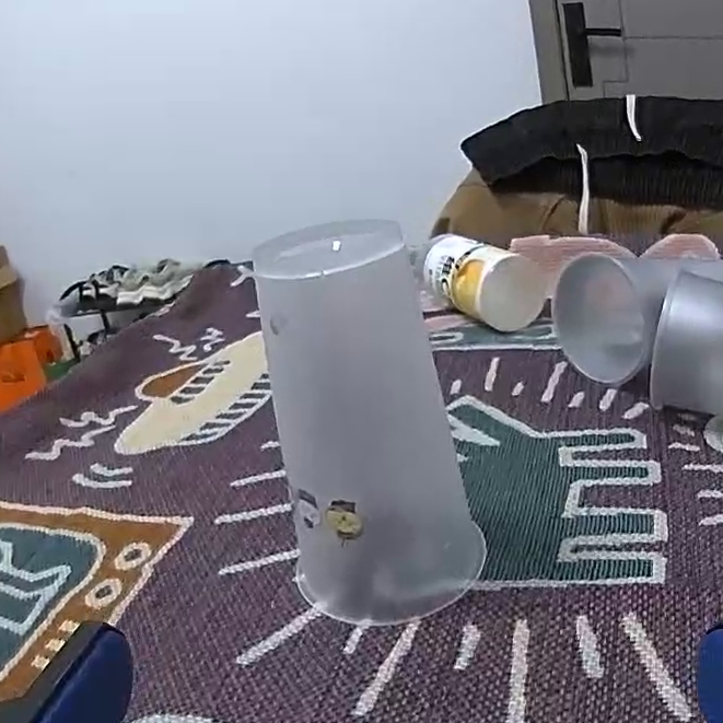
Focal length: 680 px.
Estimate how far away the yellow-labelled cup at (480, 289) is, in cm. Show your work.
Real span ≈ 6.2 cm
Endpoints: (469, 318), (498, 247)
Apparent span = √((498 − 469)² + (318 − 247)²) = 77 px
Distance = focal length × real span ÷ apparent span = 680 × 6.2 ÷ 77 = 54.8 cm
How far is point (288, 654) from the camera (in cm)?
26.9
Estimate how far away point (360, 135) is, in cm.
183.0
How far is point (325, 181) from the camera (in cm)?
192.6
